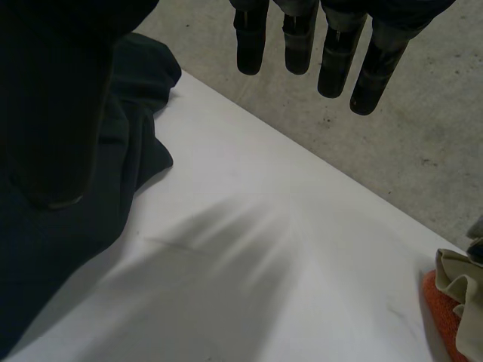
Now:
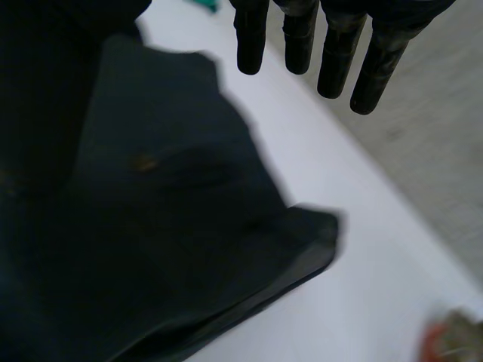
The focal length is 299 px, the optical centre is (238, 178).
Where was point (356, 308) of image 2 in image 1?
[349, 273]
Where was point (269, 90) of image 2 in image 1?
[200, 105]
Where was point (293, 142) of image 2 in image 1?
[237, 142]
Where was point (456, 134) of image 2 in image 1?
[381, 105]
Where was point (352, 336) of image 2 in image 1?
[356, 300]
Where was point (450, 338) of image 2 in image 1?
[447, 272]
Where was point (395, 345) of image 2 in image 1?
[400, 300]
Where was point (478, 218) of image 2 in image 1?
[425, 174]
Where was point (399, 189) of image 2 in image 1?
[350, 170]
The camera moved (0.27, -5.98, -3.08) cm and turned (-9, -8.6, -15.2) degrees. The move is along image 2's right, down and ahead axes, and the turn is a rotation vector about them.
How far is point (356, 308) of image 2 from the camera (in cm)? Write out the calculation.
In image 1: (349, 273)
Lens distortion: small
With the camera's turn undone = (349, 273) rotated by (9, 8.6, 15.2) degrees = (373, 260)
Shift in y = 260 − 308 = -48 px
Pixels from centre = 260 − 178 = 82 px
Depth = (focal length × move down − pixels from centre × move ahead) / shift = (299 × (-5.98) − 82 × (-3.08)) / (-48) = (-1788.02 − (-252.56)) / (-48) = -1535.46 / (-48) = 32.0 cm
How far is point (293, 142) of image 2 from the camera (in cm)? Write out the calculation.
In image 1: (237, 142)
Lens distortion: small
With the camera's turn undone = (237, 142) rotated by (9, 8.6, 15.2) degrees = (299, 100)
Shift in y = 100 − 142 = -42 px
Pixels from centre = 100 − 178 = -78 px
Depth = (focal length × move down − pixels from centre × move ahead) / shift = (299 × (-5.98) − (-78) × (-3.08)) / (-42) = (-1788.02 − 240.24) / (-42) = -2028.26 / (-42) = 48.3 cm
